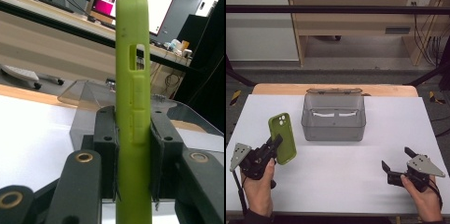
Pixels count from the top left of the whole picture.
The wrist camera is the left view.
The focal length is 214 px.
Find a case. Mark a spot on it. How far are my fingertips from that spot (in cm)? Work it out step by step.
Where the fingertips would meet: pixel (125, 125), depth ≈ 11.4 cm
Case: pixel (133, 112), depth ≈ 9.0 cm
Forward = object depth - fingertip depth = 9.0 - 11.4 = -2.4 cm
Right of the fingertips ≈ 0.1 cm
Down from the fingertips ≈ -0.7 cm
Total distance = √(forward² + right² + down²) = √((-2.4)² + 0.1² + (-0.7)²) = 2.5 cm
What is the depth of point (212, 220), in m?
0.050
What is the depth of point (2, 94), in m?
0.449
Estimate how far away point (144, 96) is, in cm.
9.0
